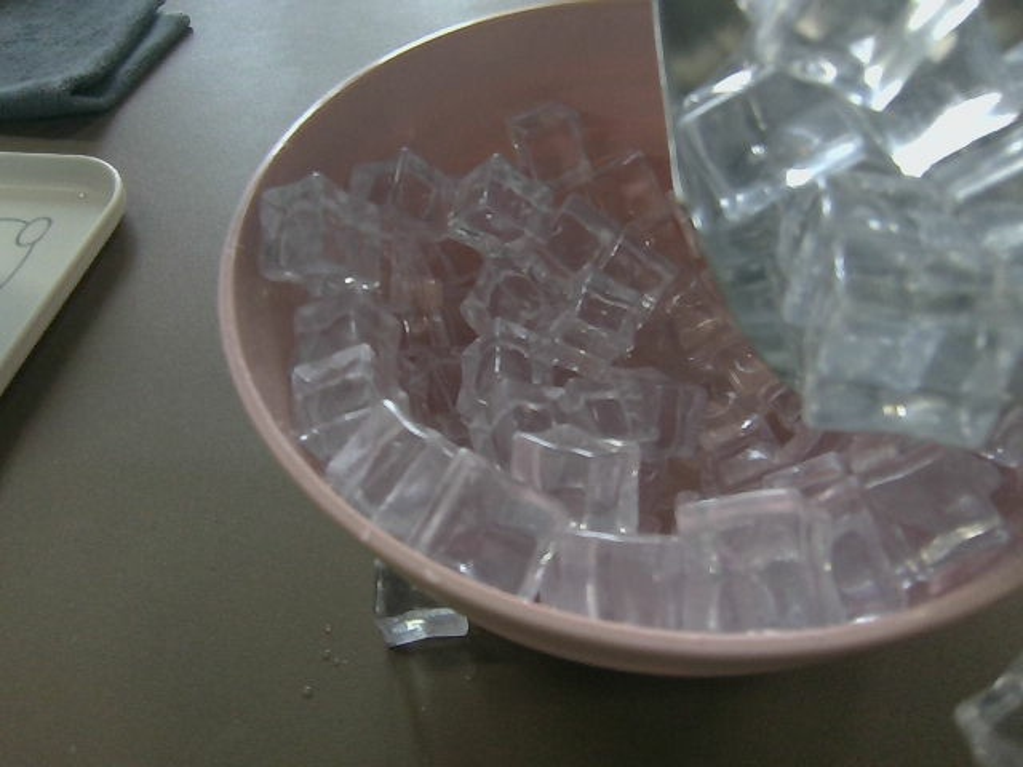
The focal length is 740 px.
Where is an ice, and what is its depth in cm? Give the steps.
Position in the image: (491, 528)
Edge pixels: (437, 498), (549, 553)
Apparent size = sqrt((549 - 437)^2 + (553 - 498)^2) = 125 px
Physical size: about 2.3 cm
Distance from the camera = focal length * physical size / apparent size = 740 * 2.3 / 125 = 13.6 cm
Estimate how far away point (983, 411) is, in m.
0.12
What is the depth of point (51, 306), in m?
0.29
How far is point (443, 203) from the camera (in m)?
0.21
